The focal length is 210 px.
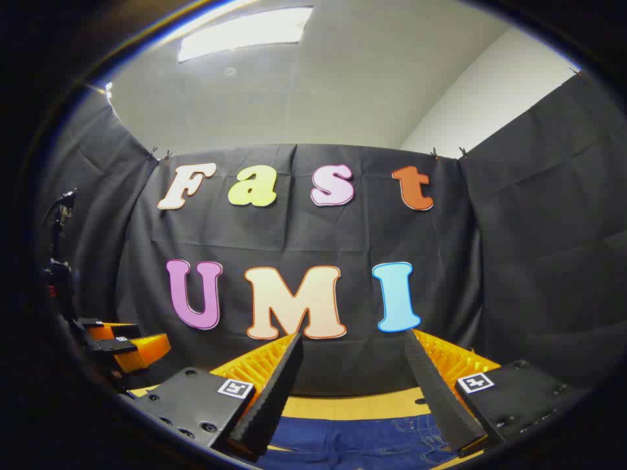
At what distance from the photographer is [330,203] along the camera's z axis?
812mm

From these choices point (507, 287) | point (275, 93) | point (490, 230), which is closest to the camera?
point (507, 287)

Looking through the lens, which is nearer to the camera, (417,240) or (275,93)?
(417,240)

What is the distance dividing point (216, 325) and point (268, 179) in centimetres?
68.6

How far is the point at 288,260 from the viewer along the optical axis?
0.730 m

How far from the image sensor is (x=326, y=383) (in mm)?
556

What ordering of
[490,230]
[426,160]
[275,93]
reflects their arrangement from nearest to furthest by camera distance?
1. [490,230]
2. [426,160]
3. [275,93]

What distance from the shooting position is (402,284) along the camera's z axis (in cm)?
67.7

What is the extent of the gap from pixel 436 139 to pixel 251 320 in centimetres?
177.4

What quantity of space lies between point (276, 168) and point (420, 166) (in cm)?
69.8

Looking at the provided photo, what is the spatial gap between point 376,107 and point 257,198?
1.573 m

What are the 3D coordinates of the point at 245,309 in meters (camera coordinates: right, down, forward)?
(-0.251, 0.291, 0.672)

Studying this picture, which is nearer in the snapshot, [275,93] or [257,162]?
[257,162]

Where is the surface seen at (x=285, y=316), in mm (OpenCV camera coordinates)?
(-104, 309, 656)

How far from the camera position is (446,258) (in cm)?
71.2

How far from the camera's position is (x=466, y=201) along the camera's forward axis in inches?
32.76

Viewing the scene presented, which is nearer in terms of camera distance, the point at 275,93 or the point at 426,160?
the point at 426,160

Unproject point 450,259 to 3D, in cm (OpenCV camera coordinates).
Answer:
(54.9, 11.2, 70.9)

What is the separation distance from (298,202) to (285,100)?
1486 millimetres

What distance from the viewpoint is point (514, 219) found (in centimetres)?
56.8

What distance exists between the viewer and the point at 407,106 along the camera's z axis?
4.738ft

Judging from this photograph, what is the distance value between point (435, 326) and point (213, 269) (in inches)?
33.92

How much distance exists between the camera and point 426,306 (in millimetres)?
641
